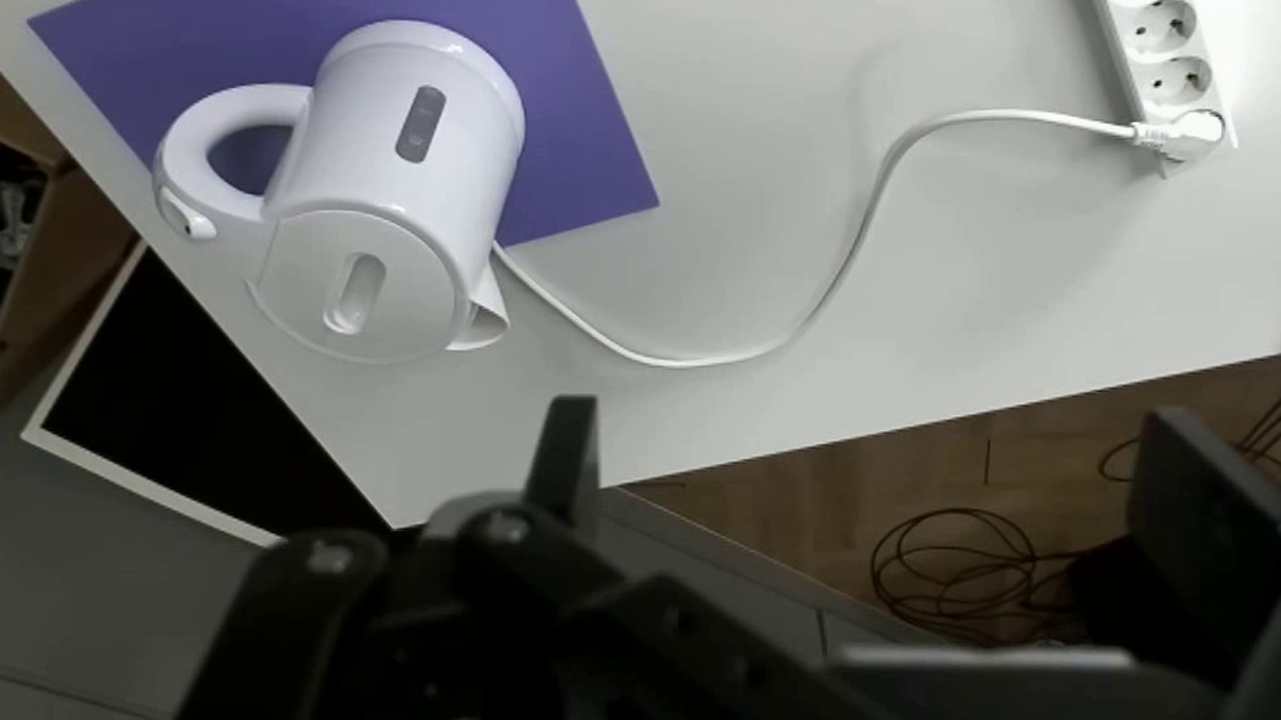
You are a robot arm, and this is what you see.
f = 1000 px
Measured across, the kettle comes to 182 millimetres.
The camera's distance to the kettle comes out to 517 millimetres.
